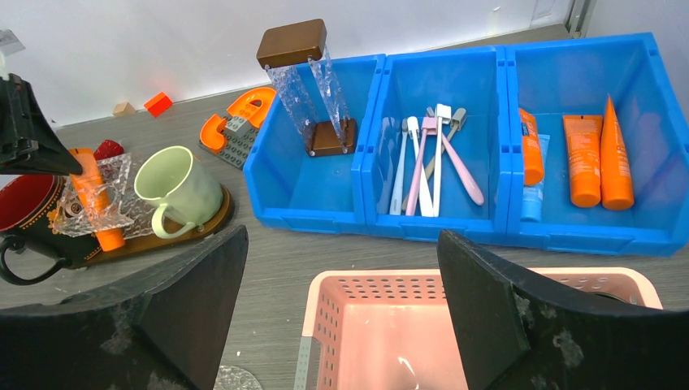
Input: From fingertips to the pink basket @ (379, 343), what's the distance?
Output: 28.0 cm
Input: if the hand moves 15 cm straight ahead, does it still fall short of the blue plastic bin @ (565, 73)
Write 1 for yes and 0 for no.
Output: 1
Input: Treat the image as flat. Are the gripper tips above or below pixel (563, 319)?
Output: above
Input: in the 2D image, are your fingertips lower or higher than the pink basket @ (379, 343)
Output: higher
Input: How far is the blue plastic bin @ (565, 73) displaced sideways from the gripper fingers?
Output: 28.0 cm to the right
